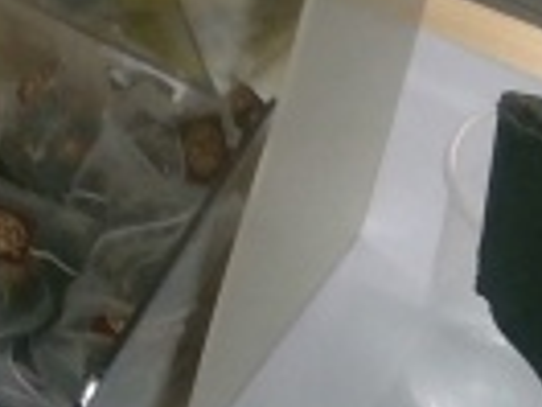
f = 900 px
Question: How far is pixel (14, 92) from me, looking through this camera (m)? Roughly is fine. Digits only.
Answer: 0.29

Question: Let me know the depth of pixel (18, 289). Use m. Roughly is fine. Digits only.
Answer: 0.24

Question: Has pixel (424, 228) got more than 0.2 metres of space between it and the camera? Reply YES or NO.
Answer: YES.

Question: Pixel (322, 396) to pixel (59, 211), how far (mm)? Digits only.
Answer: 105

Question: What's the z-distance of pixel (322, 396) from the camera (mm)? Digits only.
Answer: 302

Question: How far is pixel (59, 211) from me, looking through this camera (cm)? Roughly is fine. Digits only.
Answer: 26

